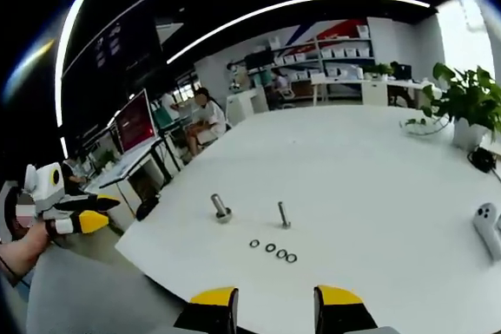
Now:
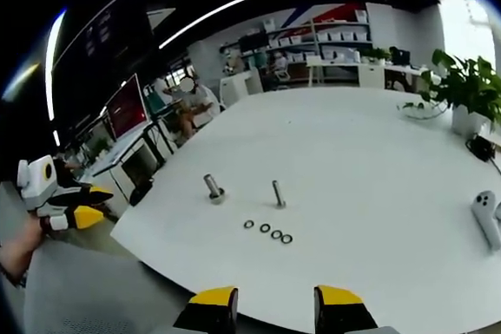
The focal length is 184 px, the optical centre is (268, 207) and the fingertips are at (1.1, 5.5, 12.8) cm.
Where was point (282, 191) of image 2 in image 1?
[287, 212]
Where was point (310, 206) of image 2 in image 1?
[314, 225]
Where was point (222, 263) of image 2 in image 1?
[227, 280]
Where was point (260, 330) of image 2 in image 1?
out of view
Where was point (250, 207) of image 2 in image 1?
[256, 227]
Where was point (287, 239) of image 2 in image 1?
[291, 259]
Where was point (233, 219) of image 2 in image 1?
[238, 238]
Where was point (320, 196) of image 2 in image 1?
[324, 216]
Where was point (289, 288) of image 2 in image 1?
[292, 304]
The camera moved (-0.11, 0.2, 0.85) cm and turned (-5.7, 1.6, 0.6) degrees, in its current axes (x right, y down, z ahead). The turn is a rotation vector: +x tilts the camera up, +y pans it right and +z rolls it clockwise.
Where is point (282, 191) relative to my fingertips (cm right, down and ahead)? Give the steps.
In image 1: (287, 212)
Lens distortion: small
With the camera's turn undone = (287, 212) rotated by (5.7, -1.6, -0.6) degrees = (282, 194)
Parallax in y = 194 − 191 = 3 px, too small to triangulate
Estimated depth ≈ 37.3 cm
Right of the camera ≈ 3.0 cm
Down from the camera ≈ -3.3 cm
From the fingertips = (right, down, depth) − fingertips = (3.0, -3.3, 37.3) − (1.1, 5.5, 12.8) = (1.9, -8.8, 24.5) cm
Between the fingers? no
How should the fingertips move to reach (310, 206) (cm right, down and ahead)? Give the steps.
In image 1: (314, 225)
Lens distortion: small
With the camera's turn undone = (314, 225) rotated by (5.7, -1.6, -0.6) degrees = (308, 206)
Parallax in x = 308 − 310 = -2 px, too small to triangulate
Estimated depth ≈ 32.9 cm
Right of the camera ≈ 7.7 cm
Down from the camera ≈ -0.3 cm
From the fingertips = (right, down, depth) − fingertips = (7.7, -0.3, 32.9) − (1.1, 5.5, 12.8) = (6.6, -5.8, 20.1) cm
Between the fingers? no
